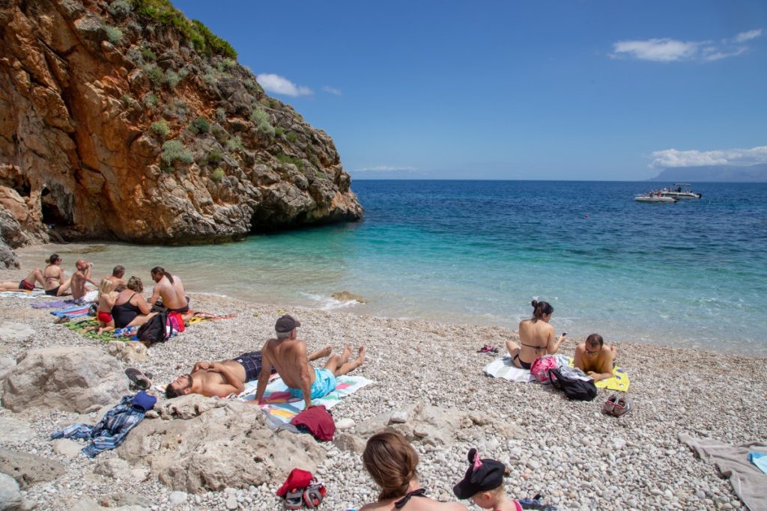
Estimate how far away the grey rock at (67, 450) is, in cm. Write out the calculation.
Opposite edges: (52, 441), (80, 453)
Actual size ~ 32.6 cm
Apparent size = sqrt((80 - 52)**2 + (453 - 441)**2) = 30 px
Focal length ~ 460 px
Distance from the camera = focal length * actual size / apparent size = 460 * 32.6 / 30 = 499.9 cm
